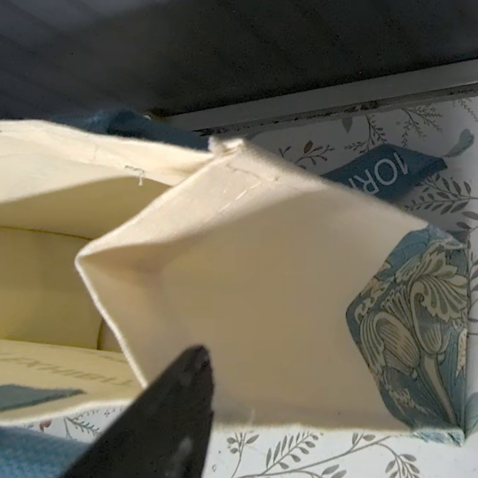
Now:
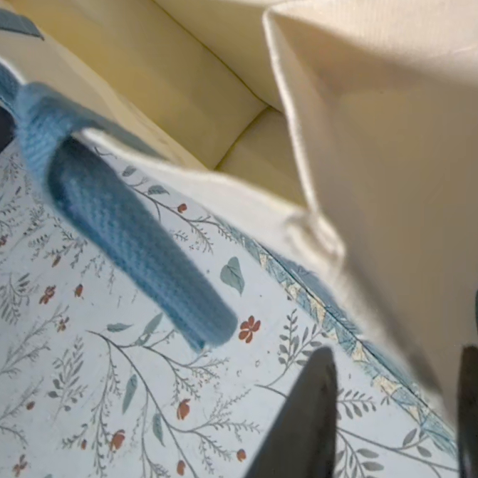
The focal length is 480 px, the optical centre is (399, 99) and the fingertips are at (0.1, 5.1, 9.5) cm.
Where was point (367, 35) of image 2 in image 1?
[156, 235]
